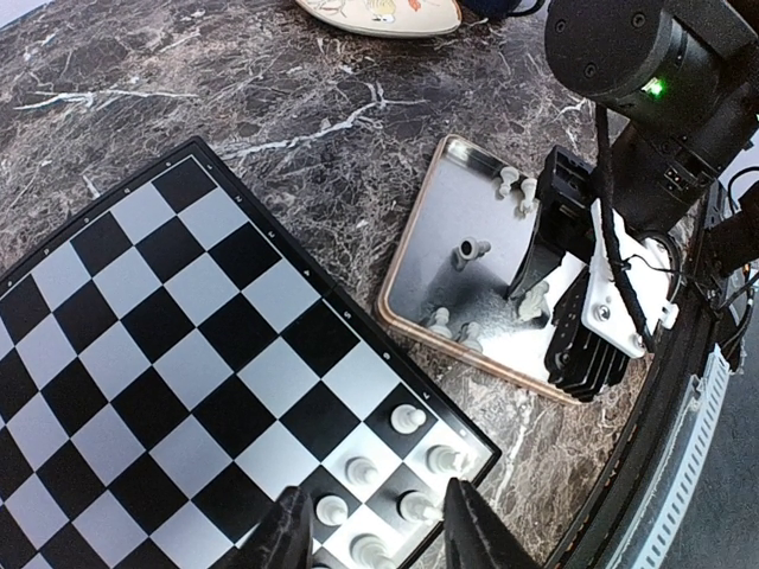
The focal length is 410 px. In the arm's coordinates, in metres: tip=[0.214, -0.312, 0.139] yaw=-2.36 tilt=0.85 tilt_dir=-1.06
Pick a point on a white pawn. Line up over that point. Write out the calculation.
White pawn: at (407, 417)
Where the gripper would land: (315, 474)
Gap right in the picture: about 0.049 m
Gap up in the picture: about 0.030 m
Picture right, in the arm's axes = (cos(yaw), sin(yaw)) = (cos(-2.36), sin(-2.36)) = (-0.710, -0.704)
Picture up, in the arm's axes = (-sin(yaw), cos(yaw)) = (0.704, -0.710)
Move = gap right * picture right + gap up * picture up = 0.049 * (-0.710, -0.704) + 0.030 * (0.704, -0.710) = (-0.014, -0.056) m
Target = tip + move = (0.214, -0.312) + (-0.014, -0.056) = (0.200, -0.368) m
Distance to move = sqrt((-0.014)^2 + (-0.056)^2) = 0.058 m
Lined up before moving (within 0.02 m)? 0.058 >= 0.02, so no
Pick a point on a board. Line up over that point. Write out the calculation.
Board: at (191, 372)
Where the gripper would land: (315, 474)
Gap right in the picture: about -0.065 m
Gap up in the picture: about 0.049 m
Picture right, in the arm's axes = (cos(yaw), sin(yaw)) = (cos(-2.36), sin(-2.36)) = (-0.710, -0.704)
Picture up, in the arm's axes = (-sin(yaw), cos(yaw)) = (0.704, -0.710)
Move = gap right * picture right + gap up * picture up = -0.065 * (-0.710, -0.704) + 0.049 * (0.704, -0.710) = (0.081, 0.011) m
Target = tip + move = (0.214, -0.312) + (0.081, 0.011) = (0.295, -0.301) m
Distance to move = sqrt(0.081^2 + 0.011^2) = 0.082 m
Lined up before moving (within 0.02 m)? 0.082 >= 0.02, so no
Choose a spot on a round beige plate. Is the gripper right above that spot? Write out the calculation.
Round beige plate: at (388, 18)
Where the gripper would land: (315, 474)
Gap right in the picture: about 0.054 m
Gap up in the picture: about 0.405 m
Picture right, in the arm's axes = (cos(yaw), sin(yaw)) = (cos(-2.36), sin(-2.36)) = (-0.710, -0.704)
Picture up, in the arm's axes = (-sin(yaw), cos(yaw)) = (0.704, -0.710)
Move = gap right * picture right + gap up * picture up = 0.054 * (-0.710, -0.704) + 0.405 * (0.704, -0.710) = (0.247, -0.326) m
Target = tip + move = (0.214, -0.312) + (0.247, -0.326) = (0.461, -0.638) m
Distance to move = sqrt(0.247^2 + (-0.326)^2) = 0.409 m
Lined up (within 0.02 m)? 0.409 >= 0.02, so no
